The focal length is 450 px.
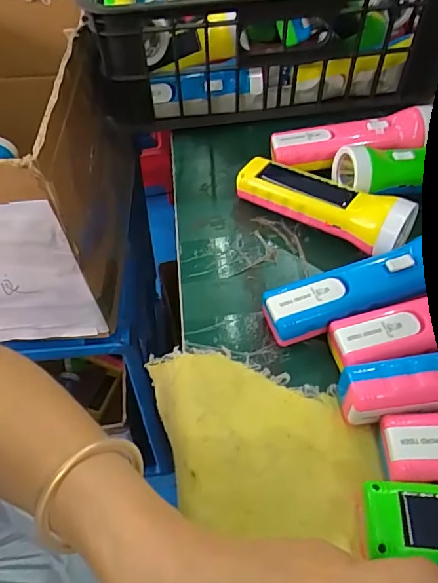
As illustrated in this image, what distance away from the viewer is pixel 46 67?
0.64m

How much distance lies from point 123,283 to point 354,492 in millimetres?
417

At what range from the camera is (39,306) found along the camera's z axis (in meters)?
0.50

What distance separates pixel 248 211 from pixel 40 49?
414mm

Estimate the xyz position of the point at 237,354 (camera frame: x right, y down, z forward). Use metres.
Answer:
(0.014, 0.048, 0.349)

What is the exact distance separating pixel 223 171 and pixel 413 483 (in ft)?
1.12

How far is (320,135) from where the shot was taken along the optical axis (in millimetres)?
457

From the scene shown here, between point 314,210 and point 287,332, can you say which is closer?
point 287,332

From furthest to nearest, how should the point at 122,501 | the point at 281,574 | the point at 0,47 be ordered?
1. the point at 0,47
2. the point at 122,501
3. the point at 281,574

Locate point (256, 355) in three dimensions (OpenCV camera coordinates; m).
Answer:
(0.029, 0.049, 0.348)

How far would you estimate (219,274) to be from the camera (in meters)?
0.40

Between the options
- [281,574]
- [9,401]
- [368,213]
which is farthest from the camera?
[368,213]

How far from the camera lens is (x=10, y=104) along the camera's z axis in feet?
2.23

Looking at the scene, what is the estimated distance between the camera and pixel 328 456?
0.30 meters

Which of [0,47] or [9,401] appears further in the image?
[0,47]

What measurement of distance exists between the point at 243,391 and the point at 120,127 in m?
0.34

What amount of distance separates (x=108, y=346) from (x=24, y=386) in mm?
291

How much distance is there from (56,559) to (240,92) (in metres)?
0.47

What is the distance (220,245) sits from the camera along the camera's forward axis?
16.53 inches

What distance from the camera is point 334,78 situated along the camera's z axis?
0.51 m

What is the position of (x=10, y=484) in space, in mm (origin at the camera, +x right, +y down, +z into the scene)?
(-118, 109, 256)

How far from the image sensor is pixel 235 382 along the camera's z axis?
0.33m

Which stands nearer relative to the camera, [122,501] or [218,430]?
[122,501]
